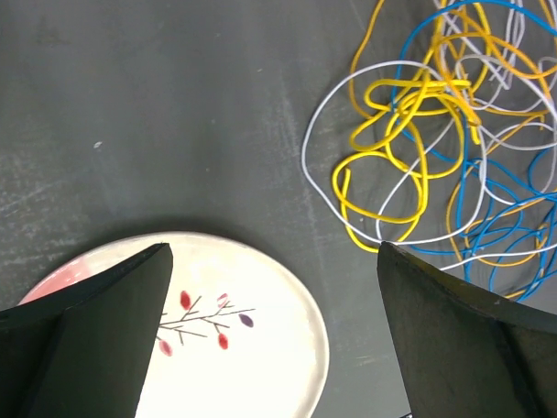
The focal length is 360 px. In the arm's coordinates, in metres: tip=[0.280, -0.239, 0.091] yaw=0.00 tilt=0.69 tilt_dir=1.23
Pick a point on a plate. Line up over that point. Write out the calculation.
Plate: at (241, 357)
Where the gripper would land: (240, 210)
Offset right in the picture ≈ -0.003 m
Offset up in the picture ≈ -0.101 m
Picture right, in the arm's axes = (cos(yaw), sin(yaw)) = (cos(0.00), sin(0.00)) = (1.000, 0.000)
Picture up, in the arm's axes = (-sin(yaw), cos(yaw)) = (0.000, 1.000)
Move = offset right × picture right + offset up × picture up = -0.003 × (1.000, 0.000) + (-0.101) × (0.000, 1.000) = (-0.003, -0.101) m
Goal = tip + move = (0.280, -0.239) + (-0.003, -0.101) = (0.277, -0.340) m
Length of the move = √((-0.003)² + (-0.101)²) = 0.101 m
Lined up to begin with (within 0.02 m)? 0.101 ≥ 0.02, so no
